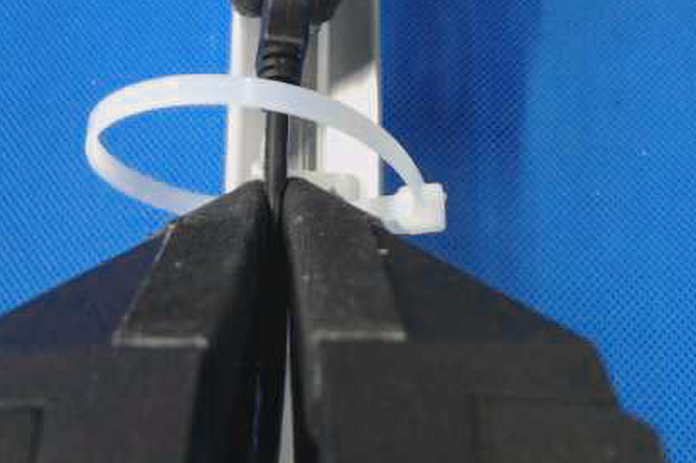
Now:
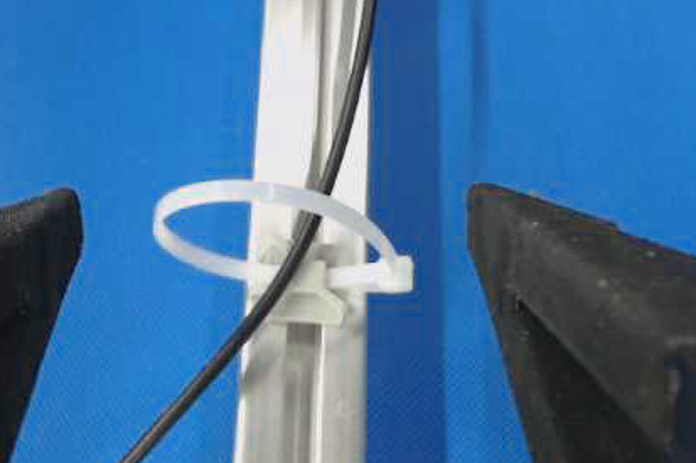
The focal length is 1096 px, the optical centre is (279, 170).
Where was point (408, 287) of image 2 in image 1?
[439, 225]
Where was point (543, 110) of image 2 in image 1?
[599, 7]
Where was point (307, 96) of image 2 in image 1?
out of view
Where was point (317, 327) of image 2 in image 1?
hidden
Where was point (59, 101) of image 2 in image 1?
out of view
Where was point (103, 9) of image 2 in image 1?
out of view
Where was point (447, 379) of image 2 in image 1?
hidden
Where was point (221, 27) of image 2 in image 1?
out of view
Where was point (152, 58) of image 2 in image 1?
out of view
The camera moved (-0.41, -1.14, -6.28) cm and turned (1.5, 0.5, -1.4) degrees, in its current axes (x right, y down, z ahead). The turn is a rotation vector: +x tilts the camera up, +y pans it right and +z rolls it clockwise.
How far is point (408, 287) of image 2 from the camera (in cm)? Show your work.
Match in image 1: (439, 225)
Lens distortion: small
With the camera's turn undone = (439, 225) rotated by (-1.5, -0.5, 1.4) degrees = (428, 258)
Parallax in y = 258 − 287 = -29 px
Pixels from centre = 258 − 170 = 88 px
Depth = (focal length × move down − pixels from centre × move ahead) ÷ parallax = (1096 × (-1.14) − 88 × (-6.28)) ÷ (-29) = (-1249.44 − (-552.64)) ÷ (-29) = -696.8 ÷ (-29) = 24.0 cm
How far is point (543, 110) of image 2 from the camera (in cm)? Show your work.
Match in image 1: (599, 7)
Lens distortion: small
With the camera's turn undone = (599, 7) rotated by (-1.5, -0.5, 1.4) degrees = (591, 44)
Parallax in y = 44 − 110 = -66 px
Pixels from centre = 44 − 170 = -126 px
Depth = (focal length × move down − pixels from centre × move ahead) ÷ parallax = (1096 × (-1.14) − (-126) × (-6.28)) ÷ (-66) = (-1249.44 − 791.28) ÷ (-66) = -2040.72 ÷ (-66) = 30.9 cm
